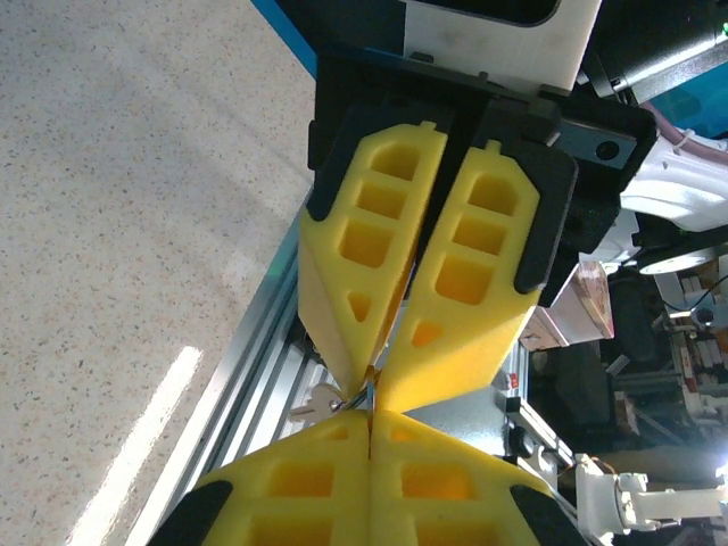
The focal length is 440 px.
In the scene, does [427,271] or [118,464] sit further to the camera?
[118,464]

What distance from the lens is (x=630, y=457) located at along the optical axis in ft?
7.532

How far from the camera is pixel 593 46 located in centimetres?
16.4

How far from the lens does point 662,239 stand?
0.391 meters

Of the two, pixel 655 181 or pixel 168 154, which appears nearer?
pixel 655 181

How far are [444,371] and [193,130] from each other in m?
0.439

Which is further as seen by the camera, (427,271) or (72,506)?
(72,506)

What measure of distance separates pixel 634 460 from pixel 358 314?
2773 mm

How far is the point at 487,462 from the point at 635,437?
2.833 meters

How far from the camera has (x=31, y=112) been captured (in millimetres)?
339

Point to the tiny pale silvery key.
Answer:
(323, 400)

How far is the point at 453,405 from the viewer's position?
684 millimetres

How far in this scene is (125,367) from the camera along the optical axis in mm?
345

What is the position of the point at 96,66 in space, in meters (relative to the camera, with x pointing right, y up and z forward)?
(-0.237, 0.182, 0.388)

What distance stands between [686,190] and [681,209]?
0.025m

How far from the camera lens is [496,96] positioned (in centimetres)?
11.6

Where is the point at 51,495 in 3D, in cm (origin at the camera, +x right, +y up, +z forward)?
(-20.7, -14.8, 29.0)

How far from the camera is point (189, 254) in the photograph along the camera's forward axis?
41.1cm
